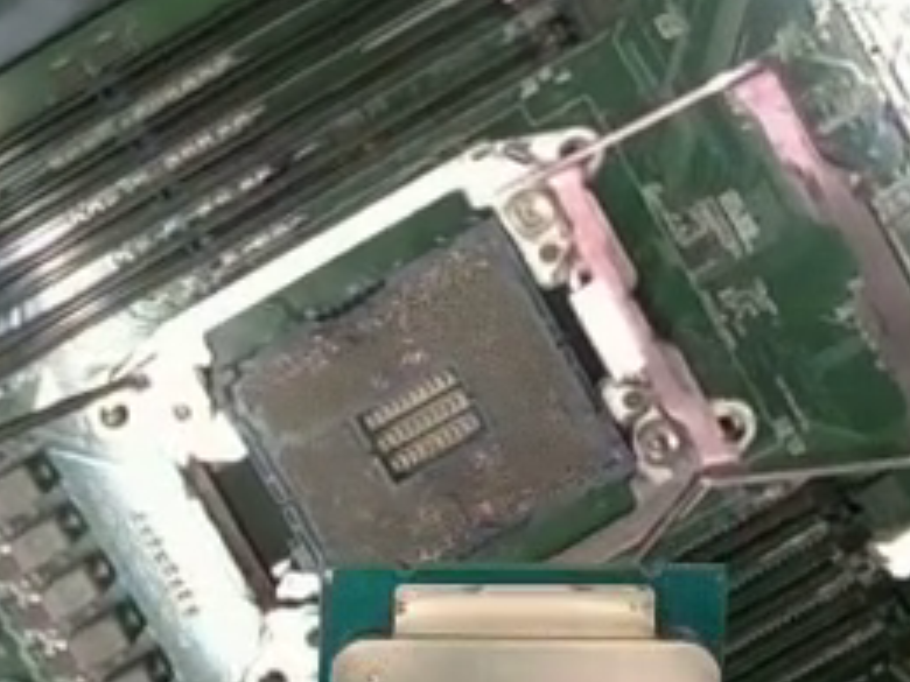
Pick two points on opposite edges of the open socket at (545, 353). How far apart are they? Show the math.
True span ≈ 13.2 cm
Endpoints: (192, 468), (891, 241)
Apparent span = √((891 − 192)² + (468 − 241)²) = 735 px
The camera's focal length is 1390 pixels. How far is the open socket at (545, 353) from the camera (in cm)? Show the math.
Depth = focal length × true span / apparent span = 1390 × 13.2 / 735 = 25.0 cm
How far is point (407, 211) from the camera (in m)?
0.247
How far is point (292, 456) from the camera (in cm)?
24.7
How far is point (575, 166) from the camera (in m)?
0.245
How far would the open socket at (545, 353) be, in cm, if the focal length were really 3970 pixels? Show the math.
Depth = focal length × true span / apparent span = 3970 × 13.2 / 735 = 71.3 cm
